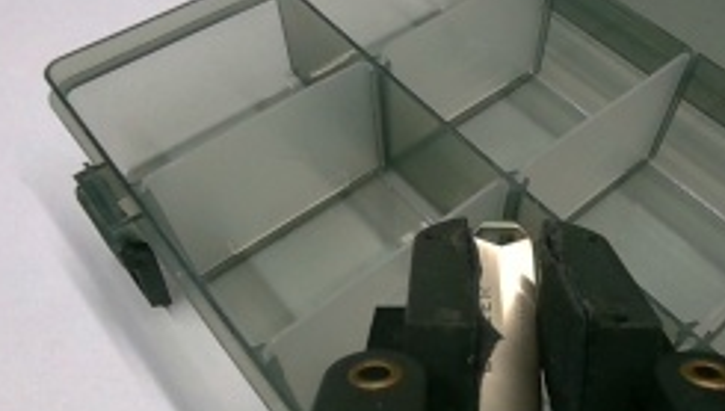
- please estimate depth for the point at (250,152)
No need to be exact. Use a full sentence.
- From where the picture was taken, the point at (250,152) is about 15 cm away.
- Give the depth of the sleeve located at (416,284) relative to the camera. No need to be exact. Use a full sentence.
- I can't spot any sleeve.
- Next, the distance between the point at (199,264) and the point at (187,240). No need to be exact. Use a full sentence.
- A string stretched from the point at (199,264) to the point at (187,240) would measure 1 cm.
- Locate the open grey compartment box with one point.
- (315,161)
